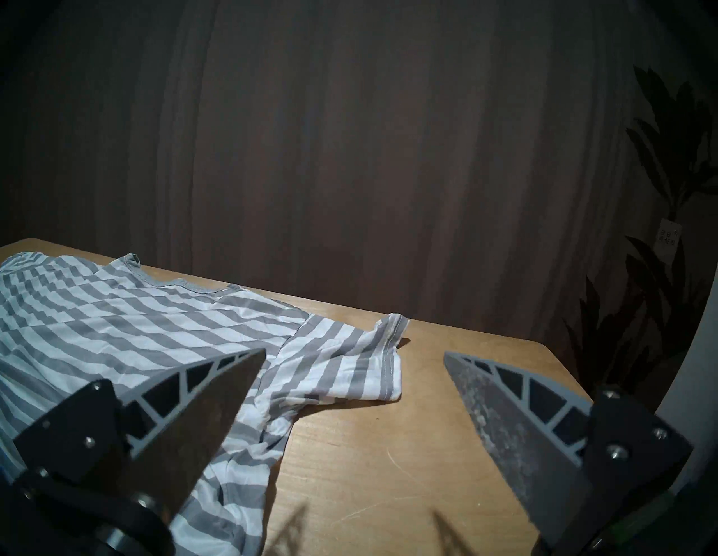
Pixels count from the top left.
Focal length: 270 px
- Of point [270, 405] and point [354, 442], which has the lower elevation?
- Point [354, 442] is lower.
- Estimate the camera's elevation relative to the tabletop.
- It's 19.7 cm up.
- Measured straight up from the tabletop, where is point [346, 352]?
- Its height is 1.7 cm.
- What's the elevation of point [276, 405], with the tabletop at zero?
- It's 1.8 cm up.
